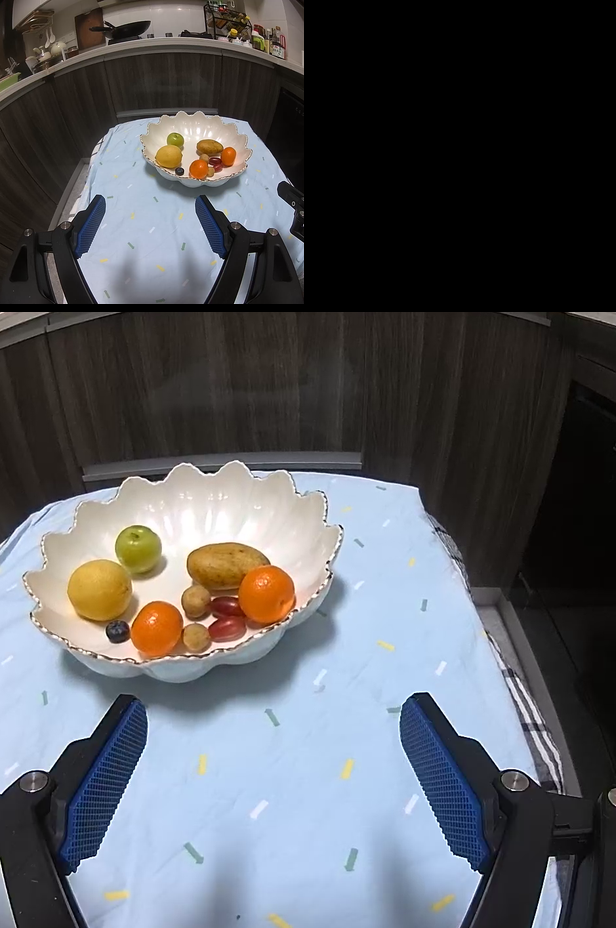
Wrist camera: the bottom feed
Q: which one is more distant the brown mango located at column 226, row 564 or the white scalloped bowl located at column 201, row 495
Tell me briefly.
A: The white scalloped bowl, by depth.
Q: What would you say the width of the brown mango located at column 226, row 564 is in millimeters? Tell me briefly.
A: That'd be about 43 mm.
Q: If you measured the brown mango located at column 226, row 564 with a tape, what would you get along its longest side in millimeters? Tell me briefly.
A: About 72 mm, I think.
